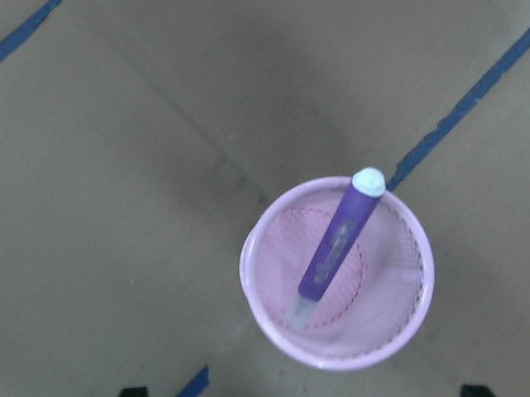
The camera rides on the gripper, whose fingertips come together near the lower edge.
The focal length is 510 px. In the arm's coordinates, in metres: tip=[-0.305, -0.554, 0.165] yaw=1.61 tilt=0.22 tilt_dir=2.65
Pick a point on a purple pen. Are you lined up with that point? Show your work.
Purple pen: pixel (365, 190)
Where the gripper would land: (277, 349)
Error right in the picture: about 0.037 m
Error up in the picture: about 0.071 m
Picture right, in the arm's axes = (cos(yaw), sin(yaw)) = (cos(1.61), sin(1.61)) = (-0.039, 0.999)
Picture up, in the arm's axes = (-sin(yaw), cos(yaw)) = (-0.999, -0.039)
Move = error right * picture right + error up * picture up = 0.037 * (-0.039, 0.999) + 0.071 * (-0.999, -0.039) = (-0.072, 0.034) m
Target = tip + move = (-0.305, -0.554) + (-0.072, 0.034) = (-0.377, -0.520) m
Distance to move = sqrt((-0.072)^2 + 0.034^2) = 0.080 m
Lined up (within 0.02 m)? 0.080 >= 0.02, so no
